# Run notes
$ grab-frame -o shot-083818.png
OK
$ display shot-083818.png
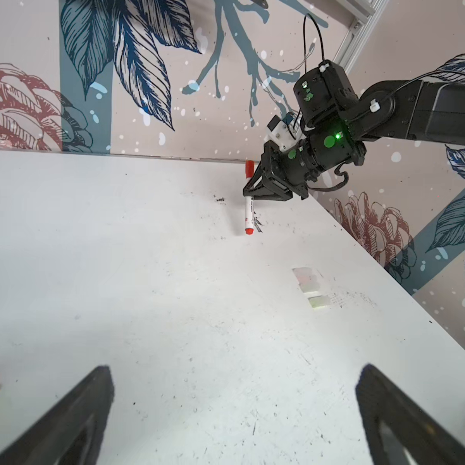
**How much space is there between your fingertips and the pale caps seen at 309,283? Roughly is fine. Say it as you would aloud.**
forty-two centimetres

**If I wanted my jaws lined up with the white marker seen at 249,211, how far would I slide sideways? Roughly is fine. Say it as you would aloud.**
right by four centimetres

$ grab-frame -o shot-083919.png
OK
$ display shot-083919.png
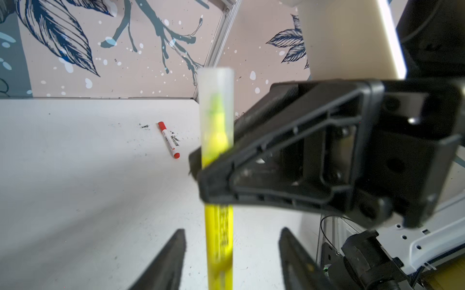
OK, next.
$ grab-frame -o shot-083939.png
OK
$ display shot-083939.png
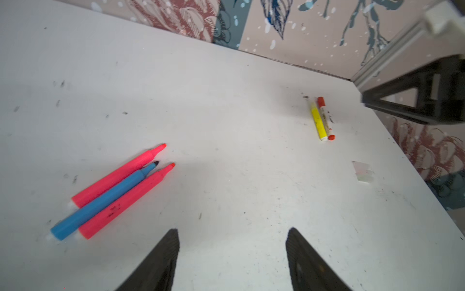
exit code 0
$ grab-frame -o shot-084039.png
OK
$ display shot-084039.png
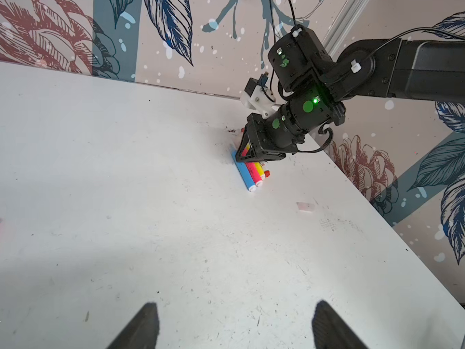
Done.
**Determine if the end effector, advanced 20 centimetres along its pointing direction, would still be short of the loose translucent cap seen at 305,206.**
yep

